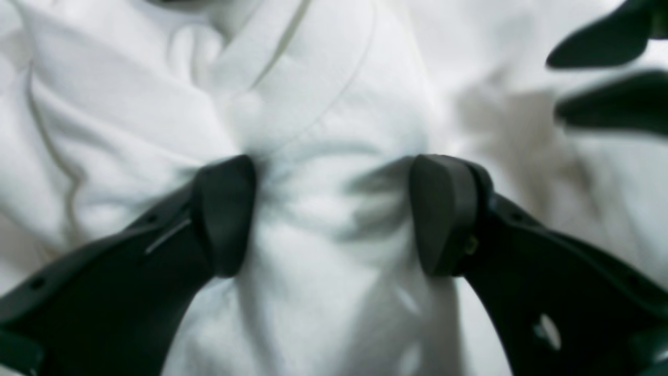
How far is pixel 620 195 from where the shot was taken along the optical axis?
0.493ft

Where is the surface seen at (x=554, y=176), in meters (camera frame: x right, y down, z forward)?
(0.115, -0.008, 0.151)

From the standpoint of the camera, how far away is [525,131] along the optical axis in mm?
152

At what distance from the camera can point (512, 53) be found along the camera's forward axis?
151mm

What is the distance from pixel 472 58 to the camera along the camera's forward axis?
150 mm

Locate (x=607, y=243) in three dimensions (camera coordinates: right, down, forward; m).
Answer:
(0.143, 0.028, 0.150)

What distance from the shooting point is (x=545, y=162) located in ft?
0.496

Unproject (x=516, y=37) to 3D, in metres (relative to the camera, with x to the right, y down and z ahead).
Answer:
(0.095, -0.082, 0.151)

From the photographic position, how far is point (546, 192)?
150mm

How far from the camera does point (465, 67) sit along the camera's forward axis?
15.0 cm

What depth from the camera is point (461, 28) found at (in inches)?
5.86

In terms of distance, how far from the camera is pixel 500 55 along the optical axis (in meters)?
0.151
